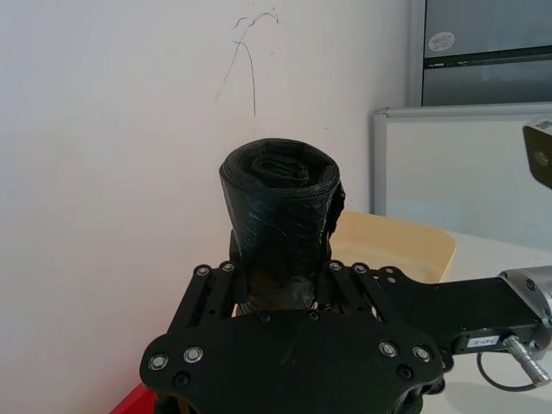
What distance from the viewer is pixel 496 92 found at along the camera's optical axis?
1.18 metres

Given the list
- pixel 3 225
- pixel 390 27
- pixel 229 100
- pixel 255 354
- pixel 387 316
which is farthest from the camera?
pixel 390 27

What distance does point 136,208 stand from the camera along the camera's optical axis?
406 millimetres

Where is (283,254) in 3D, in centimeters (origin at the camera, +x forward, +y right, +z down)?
(15.9, 0.3, 2.5)

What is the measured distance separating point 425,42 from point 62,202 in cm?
132.1

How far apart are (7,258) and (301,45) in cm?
54.5

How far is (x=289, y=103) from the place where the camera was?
0.62m

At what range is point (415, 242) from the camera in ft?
2.00

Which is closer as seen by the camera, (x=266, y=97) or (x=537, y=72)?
(x=266, y=97)

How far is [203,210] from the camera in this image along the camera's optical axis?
487 millimetres

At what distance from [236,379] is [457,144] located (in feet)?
3.12

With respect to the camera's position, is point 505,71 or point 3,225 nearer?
point 3,225

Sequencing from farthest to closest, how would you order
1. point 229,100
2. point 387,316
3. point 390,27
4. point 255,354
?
point 390,27
point 229,100
point 387,316
point 255,354

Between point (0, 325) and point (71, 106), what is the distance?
21.9cm

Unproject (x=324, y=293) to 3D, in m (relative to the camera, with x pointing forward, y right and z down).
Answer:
(0.169, 0.023, 0.046)

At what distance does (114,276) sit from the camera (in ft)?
1.31

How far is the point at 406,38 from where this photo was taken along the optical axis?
117.1 centimetres

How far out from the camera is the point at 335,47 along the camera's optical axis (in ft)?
2.41

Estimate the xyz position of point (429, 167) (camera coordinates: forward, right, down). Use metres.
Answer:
(0.949, 0.428, -0.095)

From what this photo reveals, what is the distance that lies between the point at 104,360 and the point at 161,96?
1.063ft

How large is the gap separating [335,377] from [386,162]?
37.99 inches

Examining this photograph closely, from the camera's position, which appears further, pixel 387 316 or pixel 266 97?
pixel 266 97

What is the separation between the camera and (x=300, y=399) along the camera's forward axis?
4.07 inches
